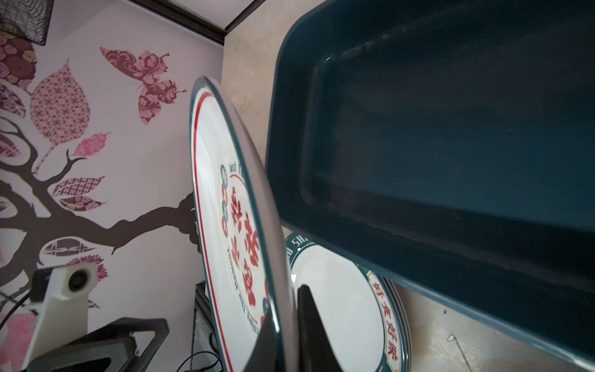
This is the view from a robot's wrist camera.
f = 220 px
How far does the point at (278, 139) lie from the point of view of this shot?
302 millimetres
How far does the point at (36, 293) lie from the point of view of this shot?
213 millimetres
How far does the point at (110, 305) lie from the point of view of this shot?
550 millimetres
